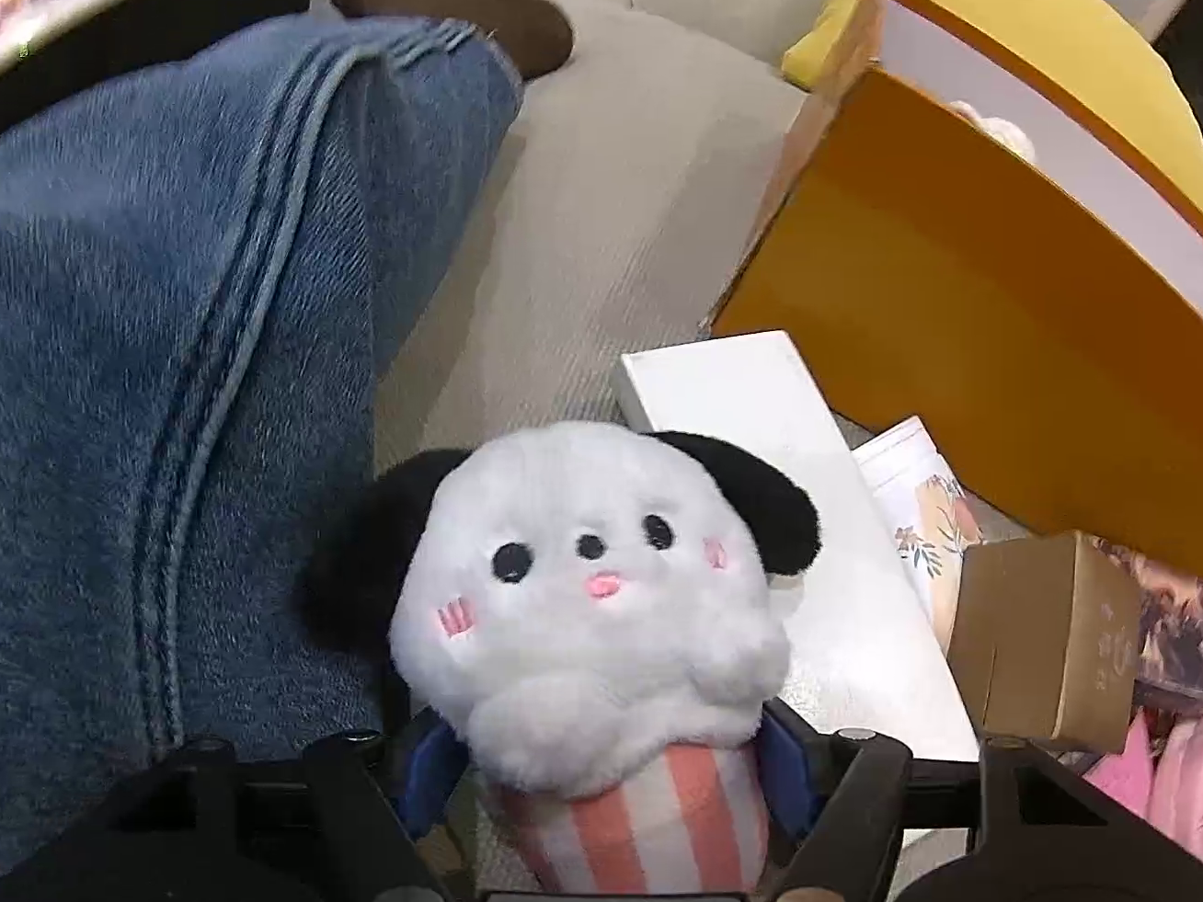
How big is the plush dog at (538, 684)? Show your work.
Physical span: about 7.3 cm
Edge pixels: (512, 833), (585, 422)
Apparent span = sqrt((585 - 512)^2 + (833 - 422)^2) = 417 px
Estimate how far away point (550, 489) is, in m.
0.11
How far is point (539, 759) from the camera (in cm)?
9.8
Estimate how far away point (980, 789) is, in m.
0.08
